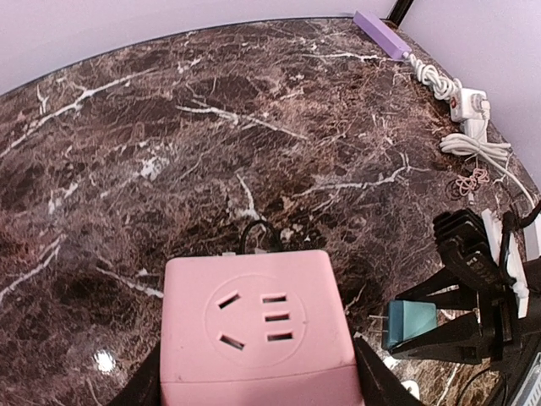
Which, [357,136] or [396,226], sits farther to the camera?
[357,136]

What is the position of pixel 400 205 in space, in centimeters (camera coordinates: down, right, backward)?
(0.1, 17.2, -33.8)

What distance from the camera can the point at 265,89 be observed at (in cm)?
38.2

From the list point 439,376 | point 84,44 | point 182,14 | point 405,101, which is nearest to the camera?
point 439,376

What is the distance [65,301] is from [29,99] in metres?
0.296

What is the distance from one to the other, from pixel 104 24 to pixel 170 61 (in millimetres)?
135

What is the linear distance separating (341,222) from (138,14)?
43.0 cm

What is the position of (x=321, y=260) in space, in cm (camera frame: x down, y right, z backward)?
(1.9, 2.0, -9.8)

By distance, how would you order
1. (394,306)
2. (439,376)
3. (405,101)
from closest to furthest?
(394,306), (439,376), (405,101)

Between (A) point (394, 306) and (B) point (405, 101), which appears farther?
(B) point (405, 101)

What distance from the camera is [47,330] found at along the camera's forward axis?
19.8 cm

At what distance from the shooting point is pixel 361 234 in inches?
12.09

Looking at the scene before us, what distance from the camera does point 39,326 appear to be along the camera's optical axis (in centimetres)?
19.7

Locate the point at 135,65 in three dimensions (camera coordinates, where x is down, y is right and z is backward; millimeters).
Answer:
(-201, -185, -360)

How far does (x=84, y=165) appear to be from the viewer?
0.912ft

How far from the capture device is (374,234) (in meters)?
0.310

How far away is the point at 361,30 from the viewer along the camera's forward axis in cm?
54.9

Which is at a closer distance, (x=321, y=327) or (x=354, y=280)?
(x=321, y=327)

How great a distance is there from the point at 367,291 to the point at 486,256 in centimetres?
17.2

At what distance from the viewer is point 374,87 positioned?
1.456ft

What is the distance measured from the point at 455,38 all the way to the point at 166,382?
0.871 m

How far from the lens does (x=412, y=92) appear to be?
470 millimetres

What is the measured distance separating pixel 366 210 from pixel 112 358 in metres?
0.305
